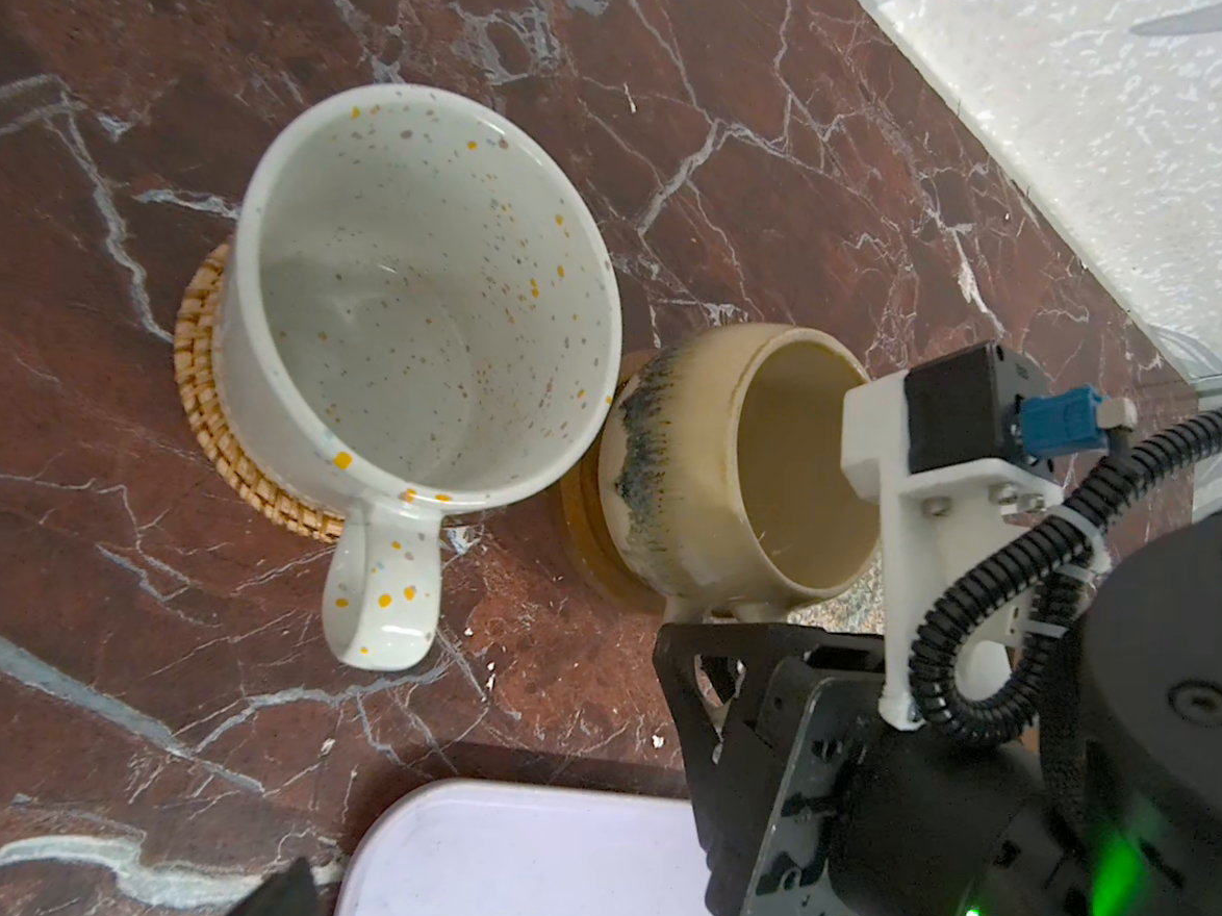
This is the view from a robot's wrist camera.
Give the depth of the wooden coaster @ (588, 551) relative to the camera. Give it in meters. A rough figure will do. 0.28 m
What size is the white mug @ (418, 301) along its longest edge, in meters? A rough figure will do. 0.14 m
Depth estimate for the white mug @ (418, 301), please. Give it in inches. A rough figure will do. 9 in
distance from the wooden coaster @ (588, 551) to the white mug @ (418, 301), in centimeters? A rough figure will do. 11 cm
